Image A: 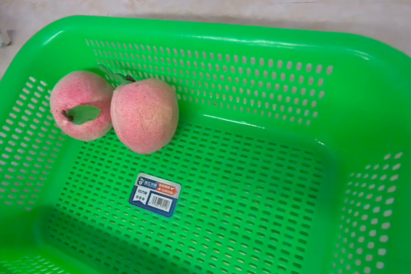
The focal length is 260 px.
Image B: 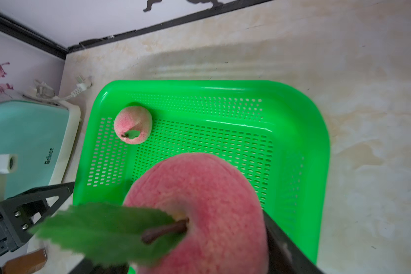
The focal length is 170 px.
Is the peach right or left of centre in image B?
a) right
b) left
b
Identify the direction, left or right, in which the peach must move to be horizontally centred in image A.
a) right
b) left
a
